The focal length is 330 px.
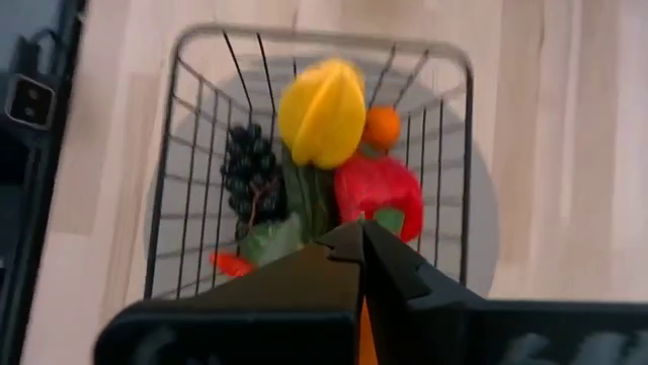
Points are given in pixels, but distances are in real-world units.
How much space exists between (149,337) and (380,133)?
0.981 feet

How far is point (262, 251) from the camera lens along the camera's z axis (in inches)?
10.93

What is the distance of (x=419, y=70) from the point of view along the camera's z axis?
36.7 cm

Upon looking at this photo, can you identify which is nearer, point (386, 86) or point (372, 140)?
point (372, 140)

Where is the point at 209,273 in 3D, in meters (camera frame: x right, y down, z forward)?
(-0.118, 0.094, 0.330)

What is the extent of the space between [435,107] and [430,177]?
8.0 cm

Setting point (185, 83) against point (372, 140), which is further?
point (185, 83)

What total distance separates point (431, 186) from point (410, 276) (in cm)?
30.1

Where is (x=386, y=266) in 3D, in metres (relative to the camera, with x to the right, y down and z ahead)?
(0.014, 0.019, 0.073)

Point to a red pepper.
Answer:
(380,193)

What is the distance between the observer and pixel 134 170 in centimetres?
35.1

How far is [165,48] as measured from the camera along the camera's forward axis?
0.37 m

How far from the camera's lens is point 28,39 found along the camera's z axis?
34.9 centimetres

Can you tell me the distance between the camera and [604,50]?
0.38 m

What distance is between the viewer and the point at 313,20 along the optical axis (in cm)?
37.2

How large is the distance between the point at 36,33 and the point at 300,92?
0.34 m

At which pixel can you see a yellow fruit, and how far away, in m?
(322, 113), 0.237 m

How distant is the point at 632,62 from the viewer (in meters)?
0.37
